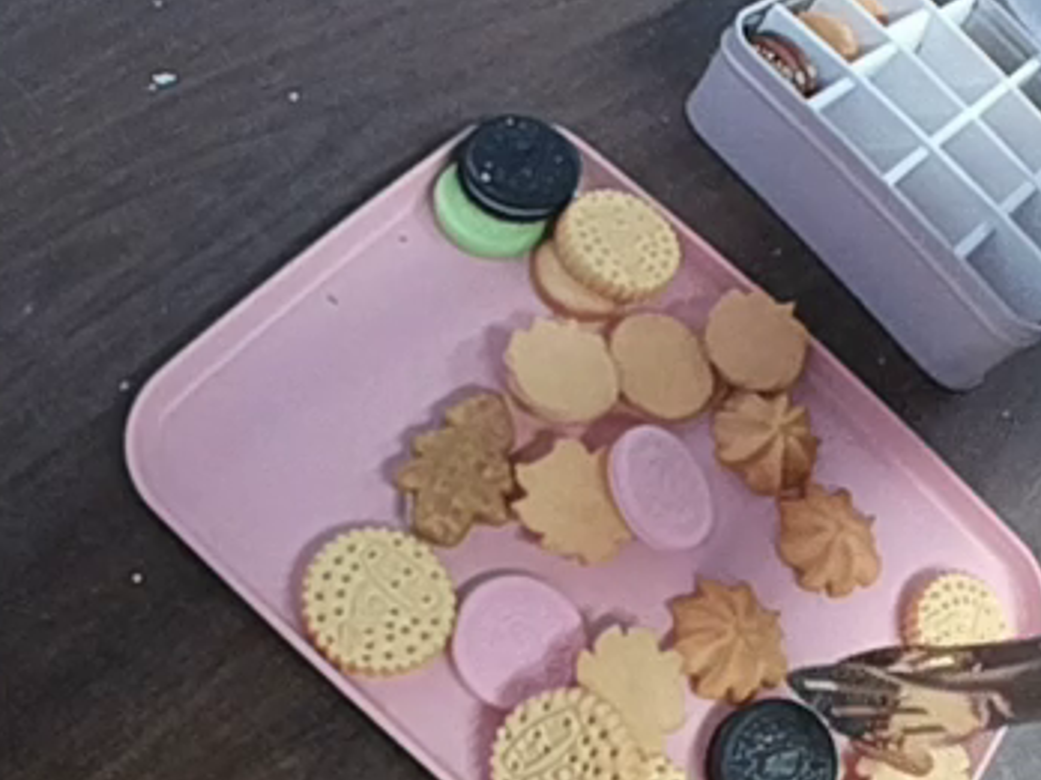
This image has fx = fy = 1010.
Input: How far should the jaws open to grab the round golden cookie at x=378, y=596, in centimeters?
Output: About 4.6 centimeters.
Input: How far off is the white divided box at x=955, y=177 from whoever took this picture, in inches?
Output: About 14.5 inches from the camera.
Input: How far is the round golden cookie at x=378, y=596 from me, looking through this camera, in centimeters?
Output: 30.8 centimeters from the camera.
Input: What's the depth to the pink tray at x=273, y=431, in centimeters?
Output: It's roughly 32.8 centimeters from the lens.
